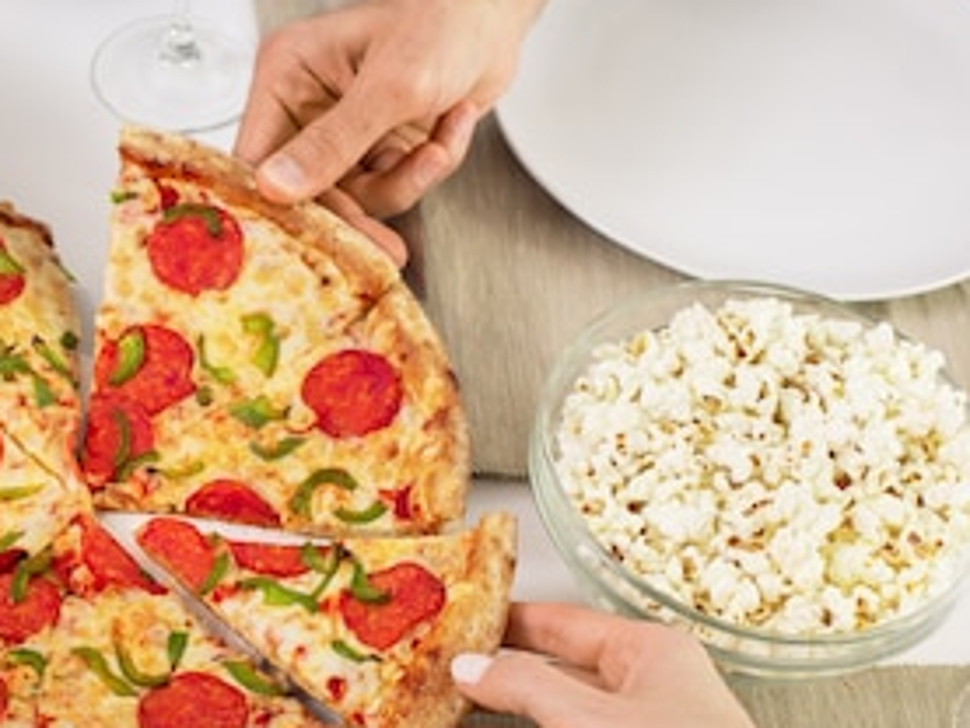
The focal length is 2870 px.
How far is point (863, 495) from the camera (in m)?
1.039
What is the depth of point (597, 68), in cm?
123.9
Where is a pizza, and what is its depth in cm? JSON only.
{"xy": [15, 533], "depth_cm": 110.9}
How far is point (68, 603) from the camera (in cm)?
109.1
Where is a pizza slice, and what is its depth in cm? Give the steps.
Pixel: (260, 362)
Edges: (113, 197), (432, 530)
Size in the image = sqrt((432 - 113)^2 + (530 - 197)^2) = 461 px
Real size: about 18.4 cm
Depth = focal length * real size / size in the image = 2870 * 18.4 / 461 = 114.6 cm
